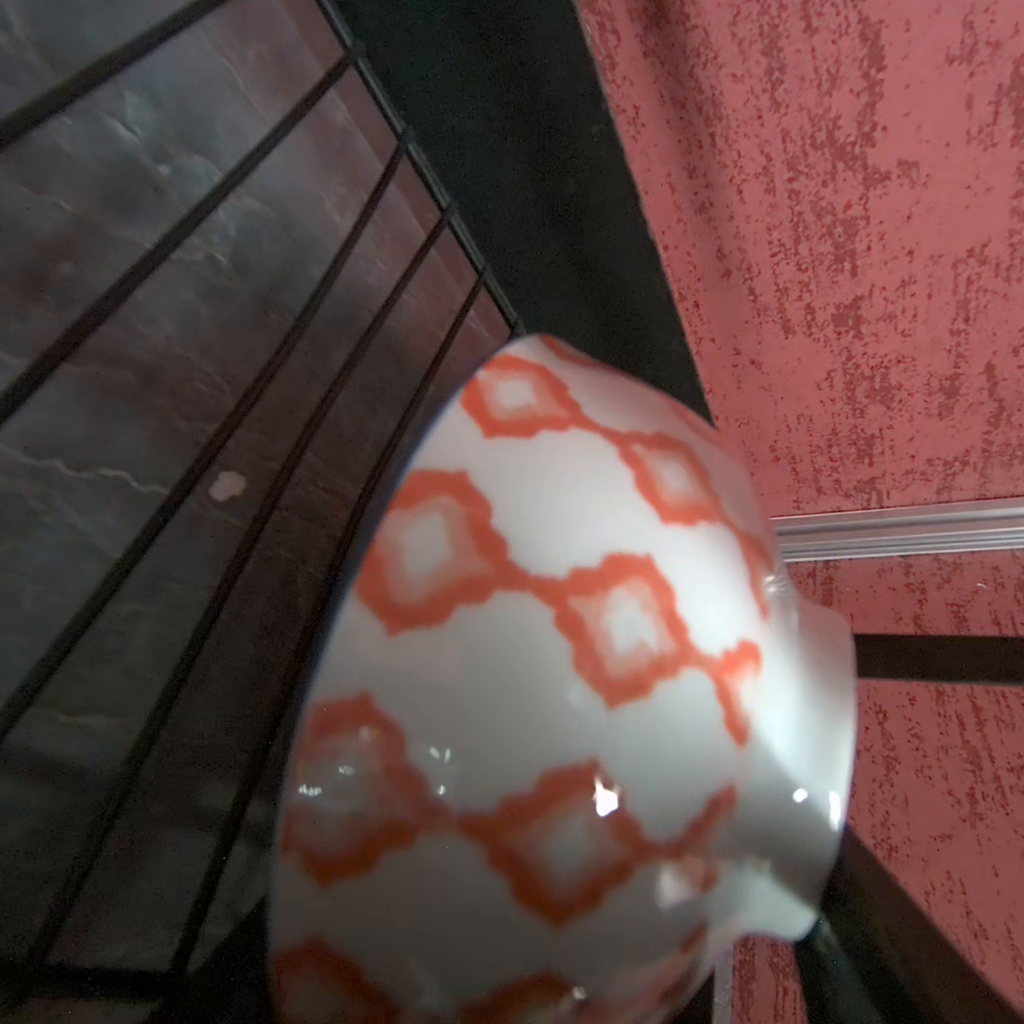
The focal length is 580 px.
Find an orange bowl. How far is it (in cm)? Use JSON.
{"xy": [556, 692], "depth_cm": 5.7}
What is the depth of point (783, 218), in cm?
36.2
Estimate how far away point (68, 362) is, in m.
0.09
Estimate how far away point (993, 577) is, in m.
0.52
